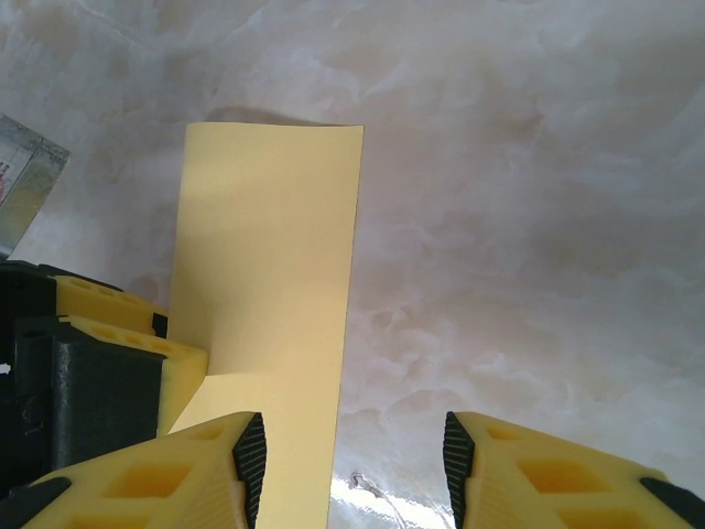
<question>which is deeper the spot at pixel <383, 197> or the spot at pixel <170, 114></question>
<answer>spot at pixel <170, 114></answer>
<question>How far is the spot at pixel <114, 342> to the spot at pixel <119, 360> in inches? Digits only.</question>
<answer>0.4</answer>
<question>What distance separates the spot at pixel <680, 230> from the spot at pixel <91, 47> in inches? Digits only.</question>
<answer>13.4</answer>
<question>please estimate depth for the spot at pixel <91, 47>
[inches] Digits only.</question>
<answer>11.2</answer>
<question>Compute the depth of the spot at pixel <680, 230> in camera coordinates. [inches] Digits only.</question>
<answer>5.3</answer>
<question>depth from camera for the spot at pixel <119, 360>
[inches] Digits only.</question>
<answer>6.0</answer>
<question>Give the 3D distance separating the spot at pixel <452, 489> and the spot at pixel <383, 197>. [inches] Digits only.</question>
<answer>4.7</answer>
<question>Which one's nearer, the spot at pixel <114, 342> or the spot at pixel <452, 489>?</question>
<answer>spot at pixel <452, 489></answer>
